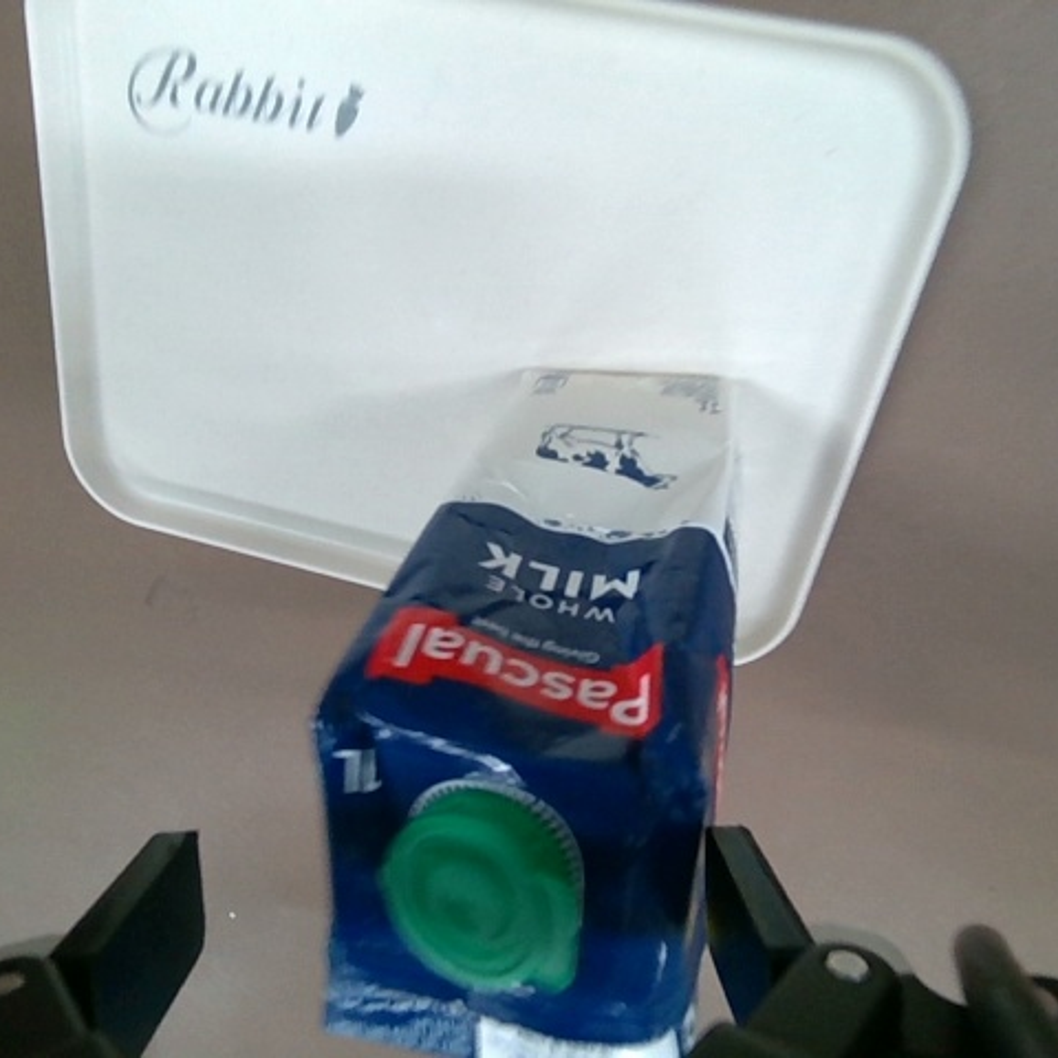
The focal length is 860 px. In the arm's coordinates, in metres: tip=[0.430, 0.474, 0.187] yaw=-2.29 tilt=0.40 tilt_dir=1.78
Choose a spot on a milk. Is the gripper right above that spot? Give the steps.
Milk: pixel (527, 706)
Spot straight below the gripper: (454, 842)
Error right in the image ≈ 0.016 m
Error up in the image ≈ 0.038 m
Image right, in the arm's axes = (cos(yaw), sin(yaw)) = (cos(-2.29), sin(-2.29)) = (-0.659, -0.752)
Image up, in the arm's axes = (-sin(yaw), cos(yaw)) = (0.752, -0.659)
Move = error right × image right + error up × image up = 0.016 × (-0.659, -0.752) + 0.038 × (0.752, -0.659) = (0.018, -0.037) m
Goal = tip + move = (0.430, 0.474) + (0.018, -0.037) = (0.448, 0.437) m
Length of the move = √(0.018² + (-0.037)²) = 0.041 m
Lined up (within 0.02 m)? 0.041 ≥ 0.02, so no
